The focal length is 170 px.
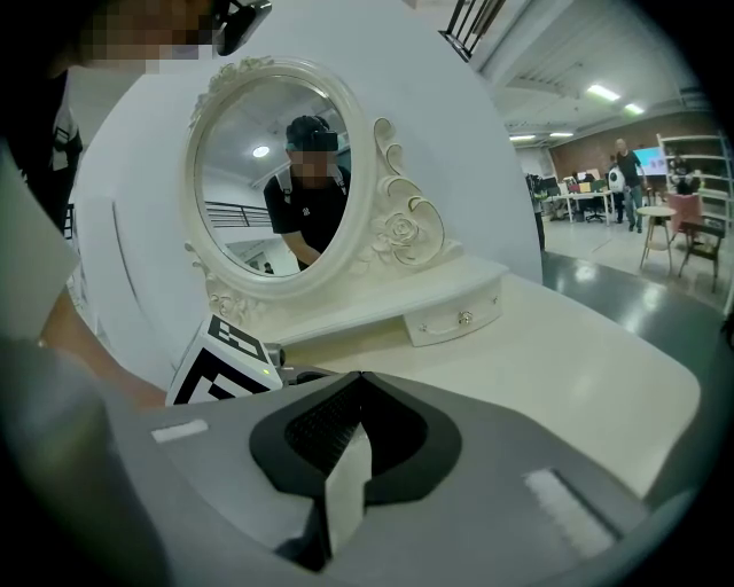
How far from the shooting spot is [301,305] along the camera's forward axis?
400mm

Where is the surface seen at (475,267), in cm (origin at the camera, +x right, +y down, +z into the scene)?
(19.1, -3.7, 27.0)

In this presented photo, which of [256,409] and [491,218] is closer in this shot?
[256,409]

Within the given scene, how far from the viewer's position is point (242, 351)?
4.16 inches

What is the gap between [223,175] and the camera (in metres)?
3.00

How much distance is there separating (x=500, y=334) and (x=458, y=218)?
0.815ft

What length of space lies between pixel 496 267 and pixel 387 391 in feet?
0.88

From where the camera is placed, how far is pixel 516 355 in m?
0.18

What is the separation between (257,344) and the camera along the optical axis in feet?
0.46

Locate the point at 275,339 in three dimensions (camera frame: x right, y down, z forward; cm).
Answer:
(-17.6, 10.0, 31.4)

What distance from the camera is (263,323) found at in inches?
16.77

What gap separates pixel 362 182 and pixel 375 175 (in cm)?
2.8

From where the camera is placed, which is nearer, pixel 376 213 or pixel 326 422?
pixel 326 422

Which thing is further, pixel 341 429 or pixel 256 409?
pixel 341 429

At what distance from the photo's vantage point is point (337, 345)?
38.9 centimetres

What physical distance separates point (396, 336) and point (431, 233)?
0.22 meters

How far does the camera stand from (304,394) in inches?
2.84

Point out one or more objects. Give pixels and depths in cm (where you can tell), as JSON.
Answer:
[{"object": "mirror", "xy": [274, 172]}, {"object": "small white vanity drawer", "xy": [457, 318], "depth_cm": 24.7}]
